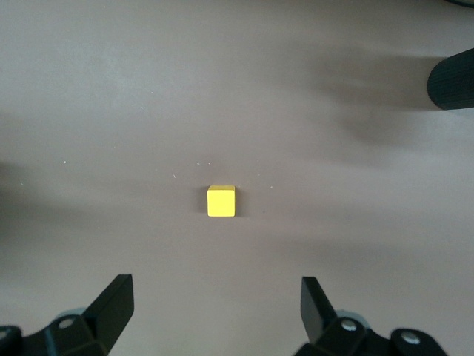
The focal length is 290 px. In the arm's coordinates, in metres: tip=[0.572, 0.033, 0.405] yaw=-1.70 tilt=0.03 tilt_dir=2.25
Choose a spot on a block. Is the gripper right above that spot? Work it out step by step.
Block: at (220, 201)
Where the gripper would land: (235, 181)
Offset right in the picture ≈ -0.027 m
Offset up in the picture ≈ -0.030 m
Picture right, in the arm's axes = (cos(yaw), sin(yaw)) = (cos(-1.70), sin(-1.70)) = (-0.129, -0.992)
Picture up, in the arm's axes = (-sin(yaw), cos(yaw)) = (0.992, -0.129)
Move = offset right * picture right + offset up * picture up = -0.027 * (-0.129, -0.992) + (-0.030) * (0.992, -0.129) = (-0.026, 0.031) m
Target = tip + move = (0.572, 0.033) + (-0.026, 0.031) = (0.546, 0.064) m
Length of the move = sqrt((-0.026)^2 + 0.031^2) = 0.040 m
Lined up (within 0.02 m)? 0.040 >= 0.02, so no
